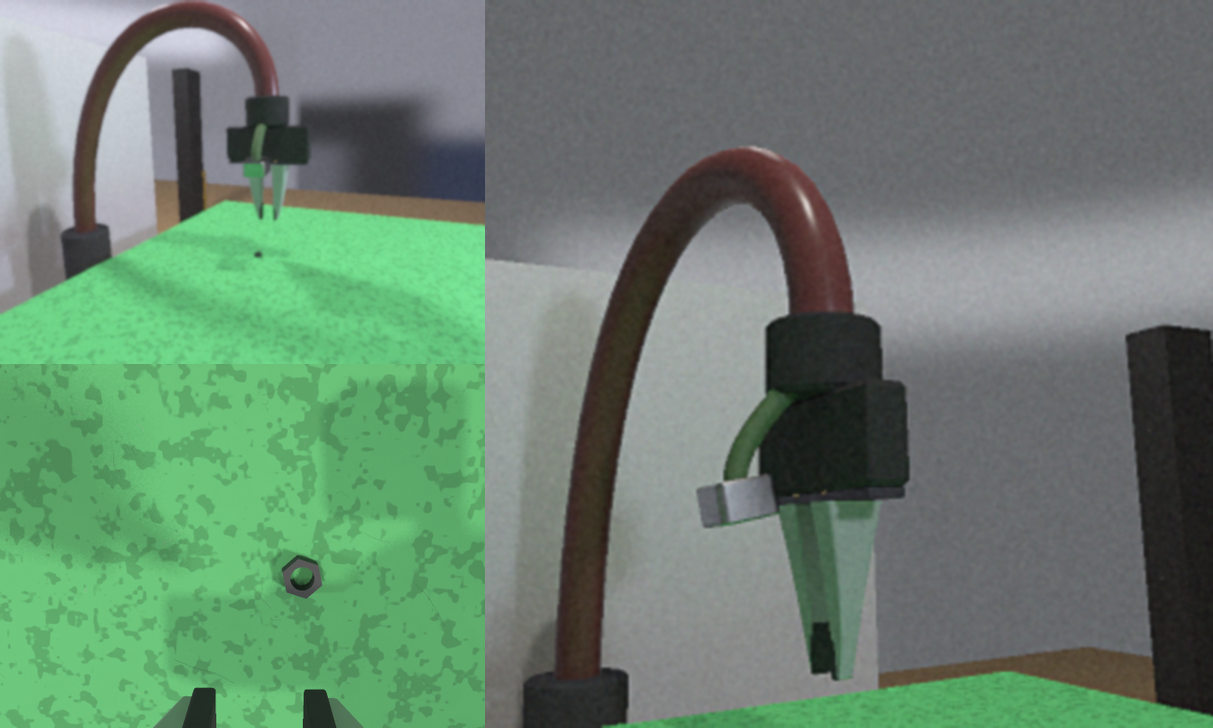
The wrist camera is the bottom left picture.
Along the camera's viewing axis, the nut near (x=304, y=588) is 15.0 cm out.
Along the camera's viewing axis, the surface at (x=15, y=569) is 16.0 cm out.
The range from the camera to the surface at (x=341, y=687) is 16.1 cm.
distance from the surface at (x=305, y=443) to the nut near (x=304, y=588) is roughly 5.1 cm
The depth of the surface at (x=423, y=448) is 14.3 cm.
